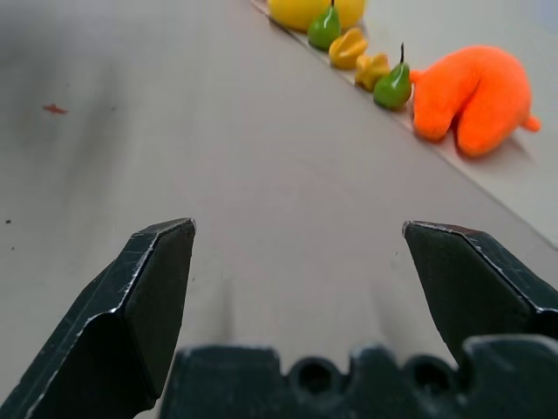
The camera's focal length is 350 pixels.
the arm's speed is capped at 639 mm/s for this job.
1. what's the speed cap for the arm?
the arm's speed is capped at 639 mm/s.
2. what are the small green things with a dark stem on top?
they look like toy pears.
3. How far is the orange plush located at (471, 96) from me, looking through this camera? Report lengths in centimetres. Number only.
26.4
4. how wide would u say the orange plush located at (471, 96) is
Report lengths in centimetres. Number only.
9.4
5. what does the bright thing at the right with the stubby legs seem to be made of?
soft plush fabric
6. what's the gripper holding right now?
nothing, it's empty
